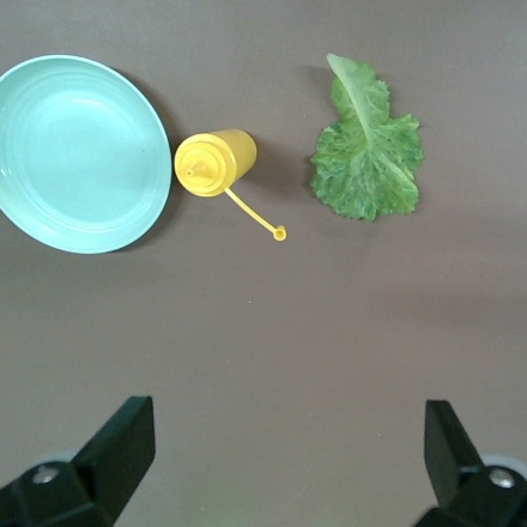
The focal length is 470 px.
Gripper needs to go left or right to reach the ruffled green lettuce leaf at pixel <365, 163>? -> Right for the ruffled green lettuce leaf at pixel <365, 163>.
